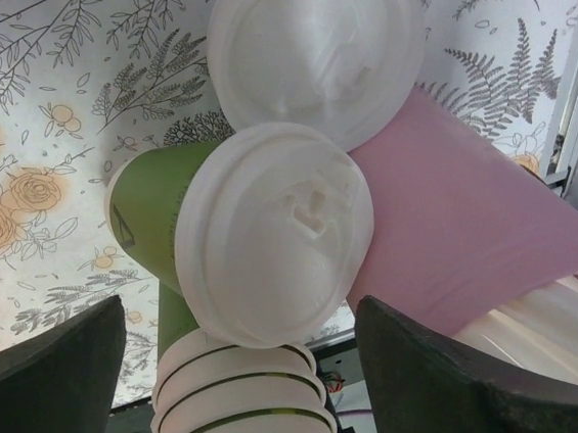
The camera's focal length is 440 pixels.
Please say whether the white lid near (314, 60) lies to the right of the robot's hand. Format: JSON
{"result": true}
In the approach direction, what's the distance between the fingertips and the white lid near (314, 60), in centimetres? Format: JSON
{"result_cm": 11.1}
